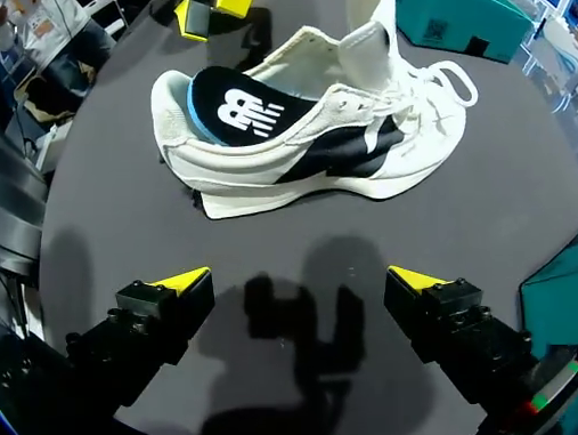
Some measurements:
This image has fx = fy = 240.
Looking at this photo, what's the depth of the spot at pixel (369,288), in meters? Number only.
0.192
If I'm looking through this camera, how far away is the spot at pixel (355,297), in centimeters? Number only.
19.0
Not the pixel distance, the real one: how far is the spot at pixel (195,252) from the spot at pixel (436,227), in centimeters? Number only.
22.6
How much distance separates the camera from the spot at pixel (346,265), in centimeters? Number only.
19.9
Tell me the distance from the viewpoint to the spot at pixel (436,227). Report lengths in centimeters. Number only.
20.3
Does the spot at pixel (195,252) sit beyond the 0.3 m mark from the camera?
No
